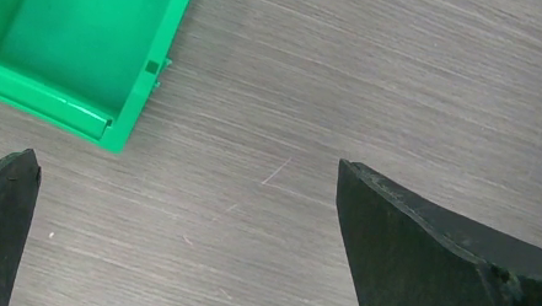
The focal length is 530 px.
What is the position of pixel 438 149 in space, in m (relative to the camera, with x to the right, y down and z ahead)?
(0.126, -0.004, 0.429)

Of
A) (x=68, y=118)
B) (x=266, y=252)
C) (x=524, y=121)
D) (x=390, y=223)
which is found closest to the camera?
(x=390, y=223)

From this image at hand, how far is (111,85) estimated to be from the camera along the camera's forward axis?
14.41 inches

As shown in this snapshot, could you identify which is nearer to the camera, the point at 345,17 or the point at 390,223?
the point at 390,223

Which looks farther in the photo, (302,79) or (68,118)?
(302,79)

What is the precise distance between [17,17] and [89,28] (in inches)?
1.99

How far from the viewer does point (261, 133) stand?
1.296 feet

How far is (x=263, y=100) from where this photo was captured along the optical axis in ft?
1.296

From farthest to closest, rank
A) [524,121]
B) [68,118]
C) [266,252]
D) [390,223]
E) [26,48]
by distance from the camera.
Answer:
[524,121] > [266,252] > [26,48] > [68,118] > [390,223]

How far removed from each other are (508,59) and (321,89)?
0.155m

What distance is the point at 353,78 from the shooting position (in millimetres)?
411

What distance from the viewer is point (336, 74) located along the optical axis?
408 millimetres

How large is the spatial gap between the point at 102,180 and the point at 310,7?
0.655 ft

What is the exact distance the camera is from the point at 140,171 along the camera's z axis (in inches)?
14.74

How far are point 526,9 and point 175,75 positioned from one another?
286mm

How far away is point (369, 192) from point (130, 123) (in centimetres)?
21.9

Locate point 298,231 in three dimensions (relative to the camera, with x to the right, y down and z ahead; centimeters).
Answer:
(1.8, 5.7, 40.4)

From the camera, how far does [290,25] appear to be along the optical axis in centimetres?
39.8

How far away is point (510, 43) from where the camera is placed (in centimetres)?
44.3

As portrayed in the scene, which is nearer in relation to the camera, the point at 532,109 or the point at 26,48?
the point at 26,48

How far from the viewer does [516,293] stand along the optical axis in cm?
7.5

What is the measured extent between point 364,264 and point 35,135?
29.4 cm

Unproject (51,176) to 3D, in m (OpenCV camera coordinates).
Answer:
(-0.155, 0.017, 0.359)
